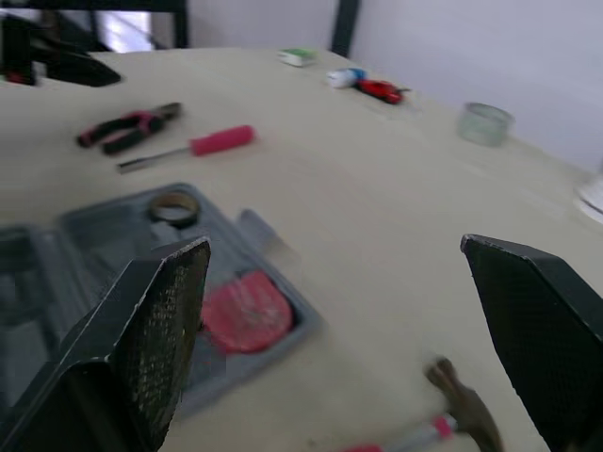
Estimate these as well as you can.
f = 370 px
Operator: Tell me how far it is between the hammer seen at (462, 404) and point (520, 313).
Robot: 7.4 inches
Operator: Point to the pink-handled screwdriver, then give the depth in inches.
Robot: (192, 143), 16.4 inches
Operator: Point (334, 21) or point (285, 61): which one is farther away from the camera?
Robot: Point (334, 21)
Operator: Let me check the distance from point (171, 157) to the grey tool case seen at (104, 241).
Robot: 6.0 inches
